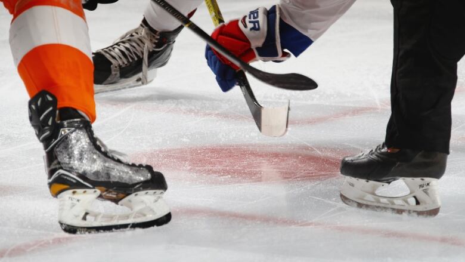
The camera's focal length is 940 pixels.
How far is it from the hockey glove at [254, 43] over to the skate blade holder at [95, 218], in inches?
36.8 in
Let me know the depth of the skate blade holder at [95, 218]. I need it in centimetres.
217.1 cm
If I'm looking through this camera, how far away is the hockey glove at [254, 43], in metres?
2.880 m
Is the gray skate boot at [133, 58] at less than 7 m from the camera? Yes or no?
yes
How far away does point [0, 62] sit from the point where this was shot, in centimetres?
362.8 cm
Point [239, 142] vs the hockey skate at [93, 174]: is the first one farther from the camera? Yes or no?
yes
